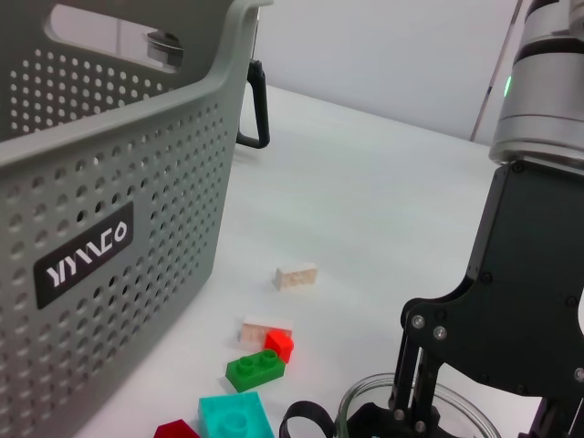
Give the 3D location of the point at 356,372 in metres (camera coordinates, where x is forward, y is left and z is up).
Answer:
(0.342, -0.043, -0.092)

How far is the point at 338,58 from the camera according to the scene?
2.954 ft

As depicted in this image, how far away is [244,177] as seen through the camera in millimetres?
577

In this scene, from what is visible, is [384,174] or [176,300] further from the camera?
[384,174]

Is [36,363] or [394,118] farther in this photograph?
[394,118]

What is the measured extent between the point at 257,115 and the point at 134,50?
0.159 meters

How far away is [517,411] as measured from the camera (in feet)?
1.112

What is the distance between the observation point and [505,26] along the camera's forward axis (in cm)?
79.9

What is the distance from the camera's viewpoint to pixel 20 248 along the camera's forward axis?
0.609ft

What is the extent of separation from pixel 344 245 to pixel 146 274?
24.3cm

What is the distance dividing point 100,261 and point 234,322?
14.7cm

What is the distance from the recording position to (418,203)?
60.1cm

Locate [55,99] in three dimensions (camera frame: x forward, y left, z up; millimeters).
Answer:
(418, 172, 92)

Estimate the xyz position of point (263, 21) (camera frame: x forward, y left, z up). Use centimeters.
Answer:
(92.2, 3.7, 33.2)

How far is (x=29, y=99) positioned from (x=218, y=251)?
182mm

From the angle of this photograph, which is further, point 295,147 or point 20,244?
point 295,147

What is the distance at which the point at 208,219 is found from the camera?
13.43 inches

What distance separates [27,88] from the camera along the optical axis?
0.420 meters

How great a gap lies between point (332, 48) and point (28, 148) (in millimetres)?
790

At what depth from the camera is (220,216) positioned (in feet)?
1.196

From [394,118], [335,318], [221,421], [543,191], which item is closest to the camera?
[543,191]

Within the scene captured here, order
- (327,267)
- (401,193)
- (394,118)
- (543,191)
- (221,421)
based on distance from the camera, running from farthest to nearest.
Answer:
1. (394,118)
2. (401,193)
3. (327,267)
4. (221,421)
5. (543,191)

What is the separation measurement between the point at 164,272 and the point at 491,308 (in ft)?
0.535
